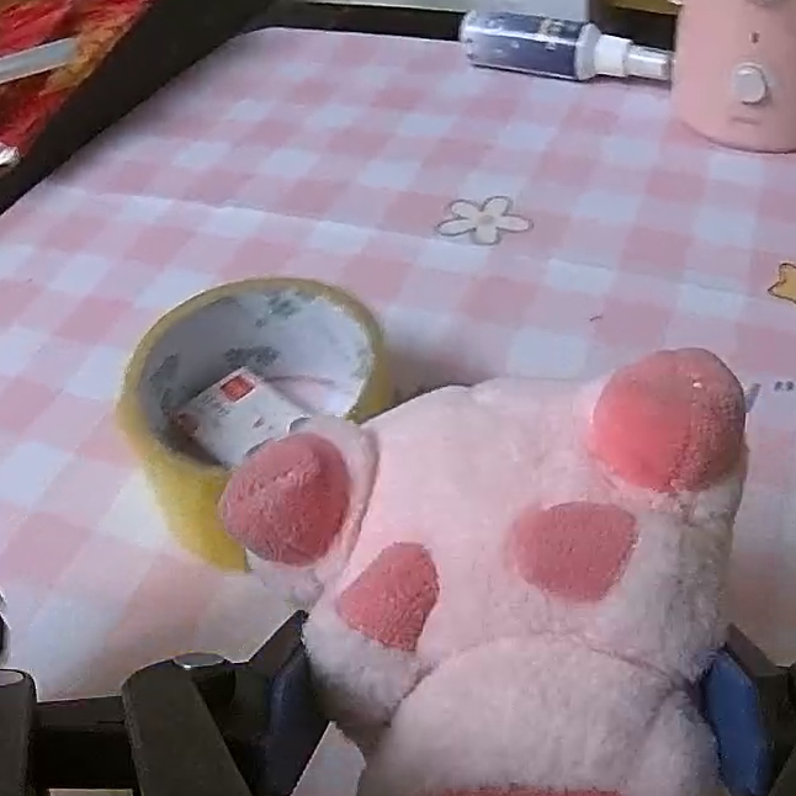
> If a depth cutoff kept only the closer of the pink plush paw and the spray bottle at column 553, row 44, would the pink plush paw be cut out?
no
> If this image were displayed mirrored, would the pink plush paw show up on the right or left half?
left
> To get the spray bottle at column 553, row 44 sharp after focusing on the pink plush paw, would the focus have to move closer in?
no
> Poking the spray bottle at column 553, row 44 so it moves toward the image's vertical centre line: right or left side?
right
